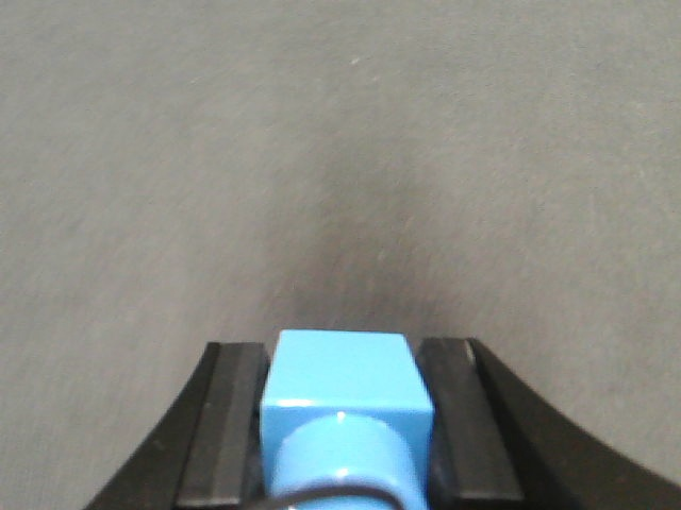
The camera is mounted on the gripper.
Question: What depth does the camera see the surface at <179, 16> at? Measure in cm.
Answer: 32.2cm

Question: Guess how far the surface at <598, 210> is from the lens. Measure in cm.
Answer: 28.9cm

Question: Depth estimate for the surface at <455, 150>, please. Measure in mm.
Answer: 297mm

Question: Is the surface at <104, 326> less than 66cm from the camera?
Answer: yes

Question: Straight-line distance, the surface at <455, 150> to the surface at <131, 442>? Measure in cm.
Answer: 22.3cm

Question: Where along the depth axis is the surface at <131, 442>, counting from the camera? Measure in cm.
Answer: 24.7cm

